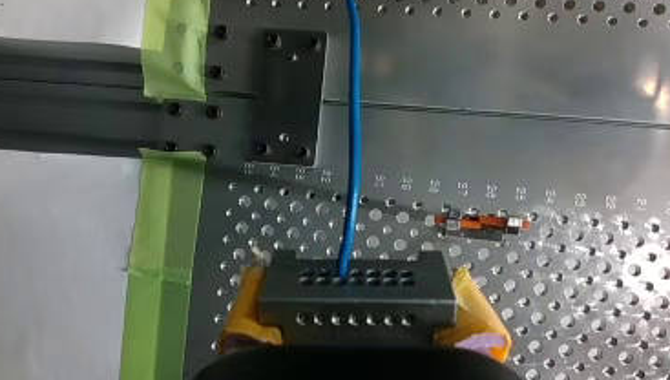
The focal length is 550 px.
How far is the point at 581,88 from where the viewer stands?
38.4cm

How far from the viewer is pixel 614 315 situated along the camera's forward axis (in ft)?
1.220

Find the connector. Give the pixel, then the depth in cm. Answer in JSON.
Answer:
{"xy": [481, 225], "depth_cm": 24.1}

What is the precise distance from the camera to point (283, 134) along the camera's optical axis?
16.16 inches

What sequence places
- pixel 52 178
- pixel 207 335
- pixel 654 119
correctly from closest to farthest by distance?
1. pixel 654 119
2. pixel 207 335
3. pixel 52 178

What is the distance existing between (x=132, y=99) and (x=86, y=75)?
1.73 inches

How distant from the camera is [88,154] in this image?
446 millimetres

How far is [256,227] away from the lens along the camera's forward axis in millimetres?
414

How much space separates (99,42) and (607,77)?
37.4 centimetres

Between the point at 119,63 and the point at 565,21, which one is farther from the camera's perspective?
the point at 119,63

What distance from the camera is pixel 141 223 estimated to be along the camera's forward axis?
0.428m

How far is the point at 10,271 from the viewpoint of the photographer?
446 millimetres

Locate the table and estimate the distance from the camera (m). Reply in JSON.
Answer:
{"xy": [552, 68], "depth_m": 0.388}

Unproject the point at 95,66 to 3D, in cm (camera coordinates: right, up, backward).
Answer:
(-19.1, 9.8, -45.1)

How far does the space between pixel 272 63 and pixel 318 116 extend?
53 millimetres

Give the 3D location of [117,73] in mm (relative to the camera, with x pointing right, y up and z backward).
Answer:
(-172, 92, -447)

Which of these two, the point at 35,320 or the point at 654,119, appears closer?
the point at 654,119

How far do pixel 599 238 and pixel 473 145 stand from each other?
0.353ft

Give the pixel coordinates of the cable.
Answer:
(353, 139)

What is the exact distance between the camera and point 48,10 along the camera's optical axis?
449 mm
